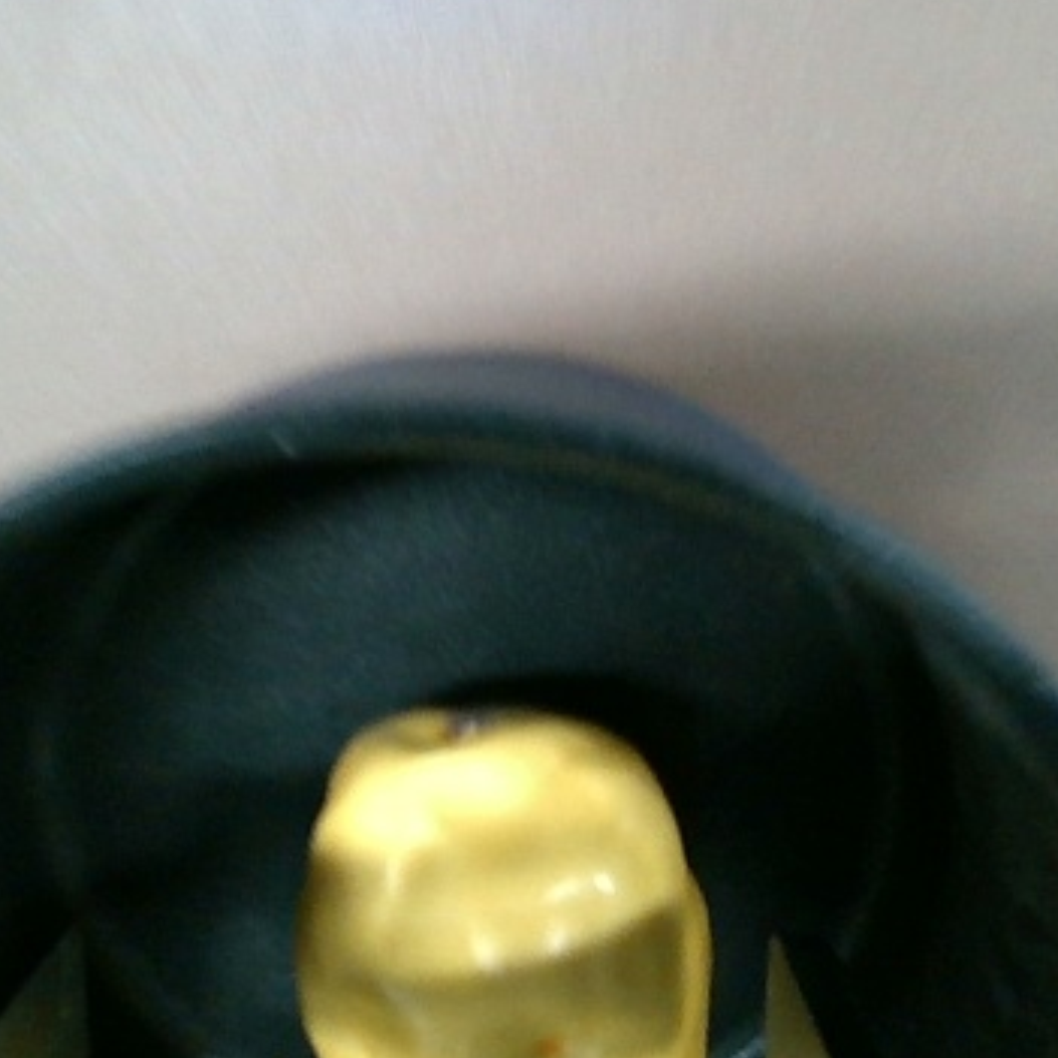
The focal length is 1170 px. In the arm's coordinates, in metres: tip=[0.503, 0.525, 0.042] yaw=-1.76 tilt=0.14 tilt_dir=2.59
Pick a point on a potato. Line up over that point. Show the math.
Potato: at (510, 975)
Spot straight below the gripper: (437, 962)
Gap right in the image ≈ 0.011 m
Gap up in the image ≈ 0.002 m
Image right, in the arm's axes = (cos(yaw), sin(yaw)) = (cos(-1.76), sin(-1.76)) = (-0.188, -0.982)
Image up, in the arm's axes = (-sin(yaw), cos(yaw)) = (0.982, -0.188)
Move = gap right · image right + gap up · image up = 0.011 · (-0.188, -0.982) + 0.002 · (0.982, -0.188) = (0.000, -0.011) m
Target = tip + move = (0.503, 0.525) + (0.000, -0.011) = (0.503, 0.514) m
Distance to move = √(0.000² + (-0.011)²) = 0.011 m
Already lined up (within 0.02 m)? 0.011 < 0.02, so yes
